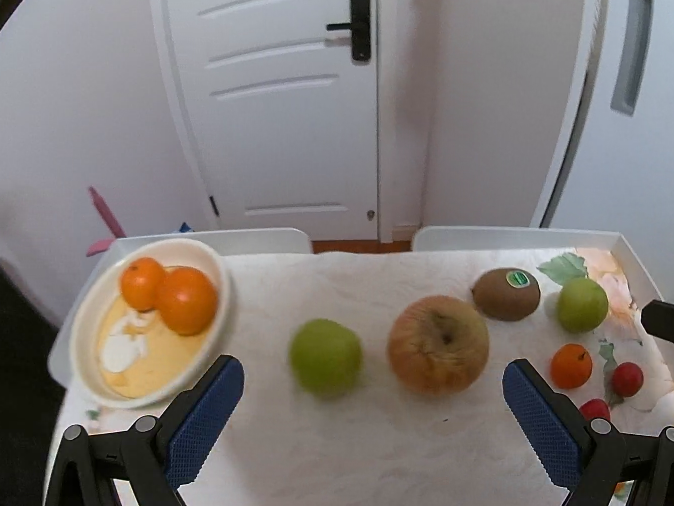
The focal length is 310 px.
**In a copy of this image mirrored left-to-right, is the green apple @ (325, 352) to the left or right of the orange fruit @ (186, 300)?**
Left.

**If a laser dot intended for the orange fruit @ (186, 300) fell on the green apple @ (325, 352), would the dot be off to the right or left of where it should be?**
Right.

